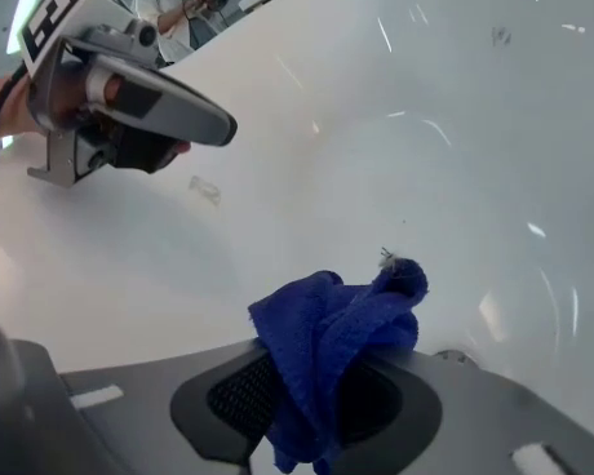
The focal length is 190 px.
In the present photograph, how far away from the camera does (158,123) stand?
0.099 m

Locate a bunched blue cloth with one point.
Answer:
[333, 338]

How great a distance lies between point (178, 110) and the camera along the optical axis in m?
0.099

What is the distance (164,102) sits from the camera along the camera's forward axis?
0.091 metres

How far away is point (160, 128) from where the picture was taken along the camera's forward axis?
102 mm
